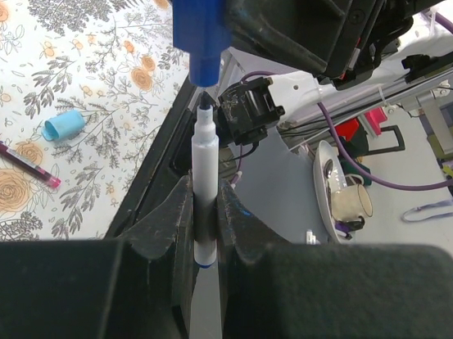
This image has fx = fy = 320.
distance camera to the thin magenta pen	30cm.
measured depth of the light blue cap at (62, 126)	34cm.
